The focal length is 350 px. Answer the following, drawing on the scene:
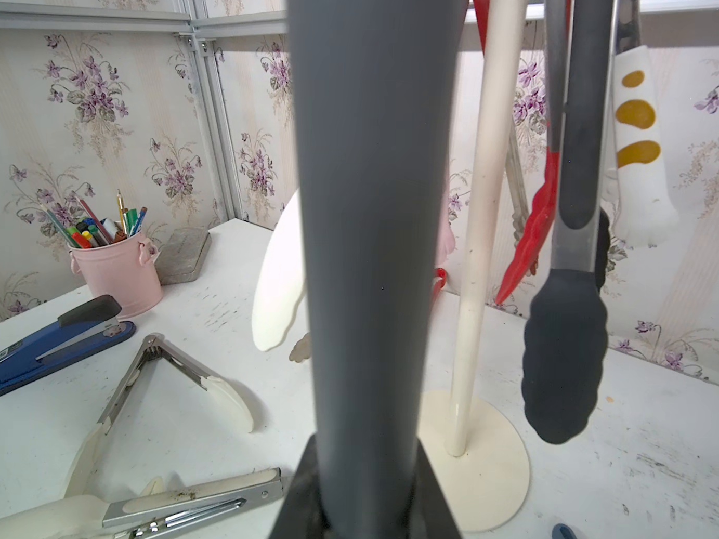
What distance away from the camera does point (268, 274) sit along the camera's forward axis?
0.639 feet

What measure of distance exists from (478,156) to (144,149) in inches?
28.32

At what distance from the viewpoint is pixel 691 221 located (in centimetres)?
41.5

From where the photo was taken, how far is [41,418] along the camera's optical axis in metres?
0.41

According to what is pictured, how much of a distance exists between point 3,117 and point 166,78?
26.6 cm

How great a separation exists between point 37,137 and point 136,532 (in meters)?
0.59

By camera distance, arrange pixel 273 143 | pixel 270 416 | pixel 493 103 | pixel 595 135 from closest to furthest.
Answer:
pixel 595 135
pixel 493 103
pixel 270 416
pixel 273 143

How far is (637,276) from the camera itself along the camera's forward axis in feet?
1.53

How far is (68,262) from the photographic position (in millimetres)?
652

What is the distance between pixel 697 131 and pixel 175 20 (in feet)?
2.73

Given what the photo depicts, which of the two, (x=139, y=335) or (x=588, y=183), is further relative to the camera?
(x=139, y=335)

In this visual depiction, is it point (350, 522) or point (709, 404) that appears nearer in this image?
point (350, 522)

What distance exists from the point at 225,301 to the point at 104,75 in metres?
0.44

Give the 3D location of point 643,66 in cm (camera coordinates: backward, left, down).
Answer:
(-16.0, -13.4, -9.0)

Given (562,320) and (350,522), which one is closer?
(350,522)

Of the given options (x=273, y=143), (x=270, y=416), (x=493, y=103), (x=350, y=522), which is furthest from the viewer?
(x=273, y=143)

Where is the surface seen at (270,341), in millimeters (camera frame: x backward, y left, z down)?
(-197, 49, 37)

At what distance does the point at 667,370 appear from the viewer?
44.1cm

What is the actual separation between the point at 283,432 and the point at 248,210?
1.958 ft

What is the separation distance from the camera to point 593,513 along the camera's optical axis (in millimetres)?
310

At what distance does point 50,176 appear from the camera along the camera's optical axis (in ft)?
1.96

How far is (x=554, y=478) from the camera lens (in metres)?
0.34

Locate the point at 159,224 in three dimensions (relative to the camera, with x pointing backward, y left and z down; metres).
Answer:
(-0.766, 0.435, -0.092)
